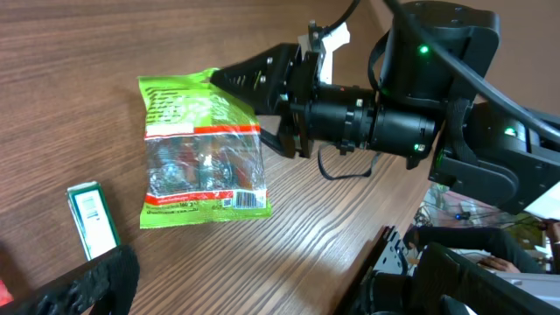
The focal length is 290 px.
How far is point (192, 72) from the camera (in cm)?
37.1
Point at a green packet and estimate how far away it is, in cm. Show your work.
Location: (211, 119)
Opposite edges: (146, 151), (259, 141)
Size in pixels = sqrt((259 - 146)**2 + (151 - 141)**2) = 113 px
Real size ~ 11.0 cm
Depth = focal length * real size / size in pixels = 290 * 11.0 / 113 = 28.2 cm
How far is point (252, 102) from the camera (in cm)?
24.2
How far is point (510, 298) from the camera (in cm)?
6.0
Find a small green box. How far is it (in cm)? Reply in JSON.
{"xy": [86, 197], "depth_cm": 24.0}
